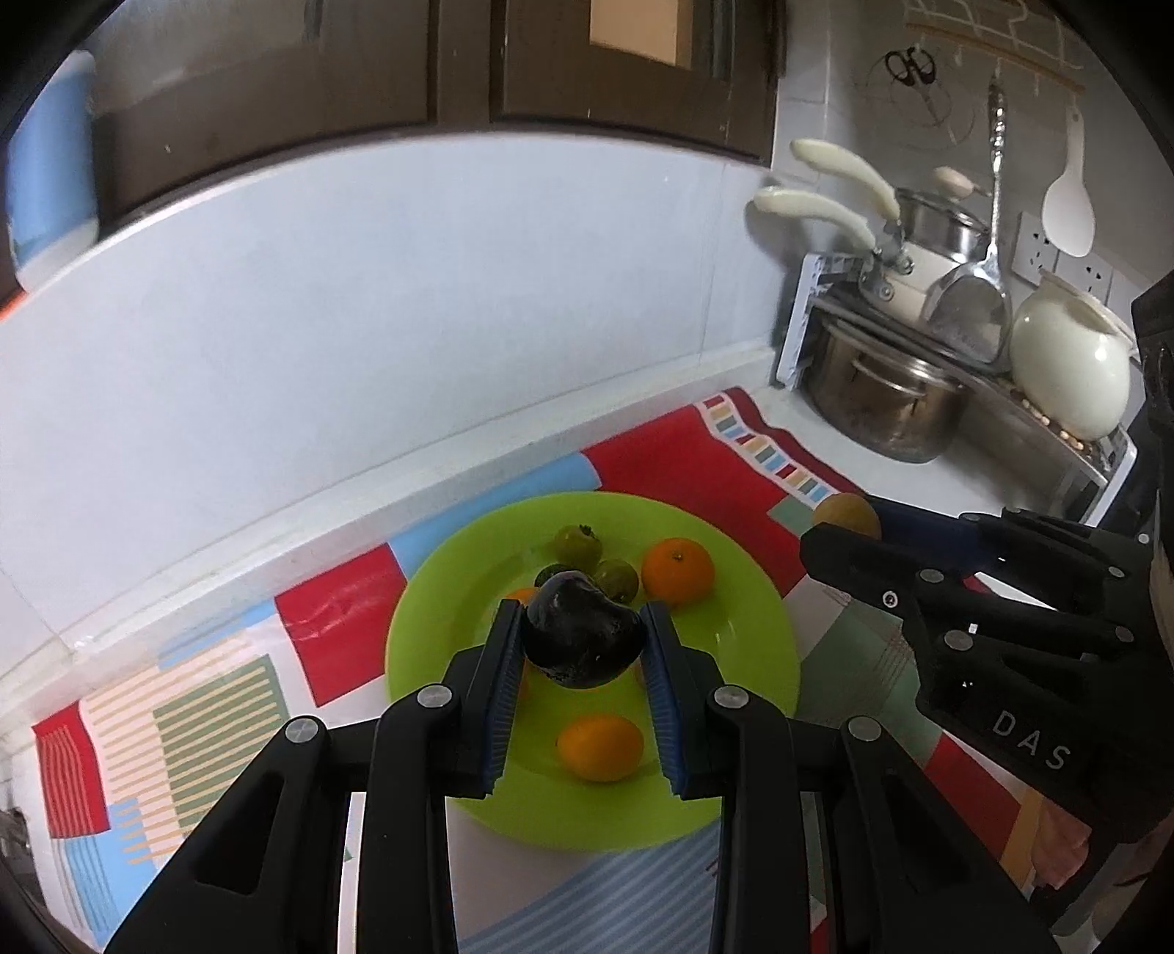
Question: need width of the dark fruit at [580, 637]
Tell me briefly.
Answer: Measured across, the dark fruit at [580, 637] comes to 3 cm.

Question: How far is the green plate at [540, 803] from the dark fruit at [580, 637]? Use a full sentence.
Answer: The 3D distance between the green plate at [540, 803] and the dark fruit at [580, 637] comes to 12 cm.

Question: Does the dark fruit at [580, 637] or the green plate at [540, 803] sit farther from the camera? Use a full sentence.
Answer: Seen from the camera, of the dark fruit at [580, 637] and the green plate at [540, 803] the further one is the green plate.

